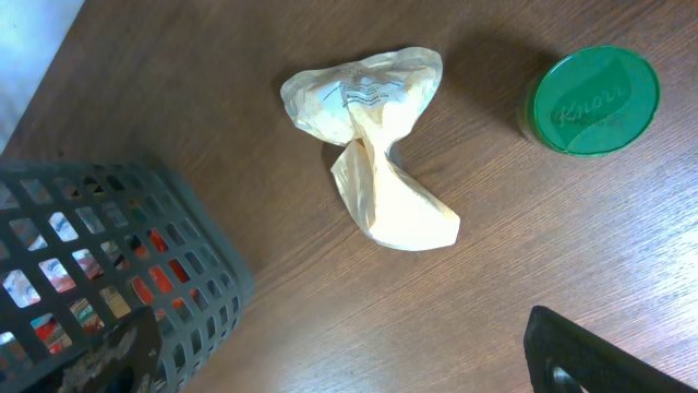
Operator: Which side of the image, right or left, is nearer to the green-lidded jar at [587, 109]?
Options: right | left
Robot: right
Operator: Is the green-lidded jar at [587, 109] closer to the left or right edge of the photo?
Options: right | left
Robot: right
